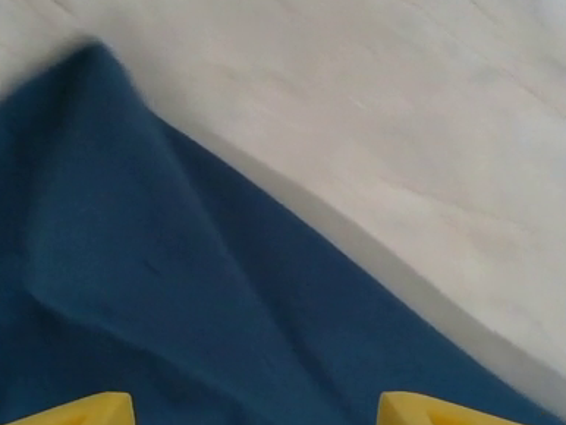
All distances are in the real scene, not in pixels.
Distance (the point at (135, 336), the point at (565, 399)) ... 175 mm
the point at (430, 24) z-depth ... 200 mm
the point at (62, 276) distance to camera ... 173 mm
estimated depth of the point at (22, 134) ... 168 mm
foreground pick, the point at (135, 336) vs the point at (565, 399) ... the point at (135, 336)
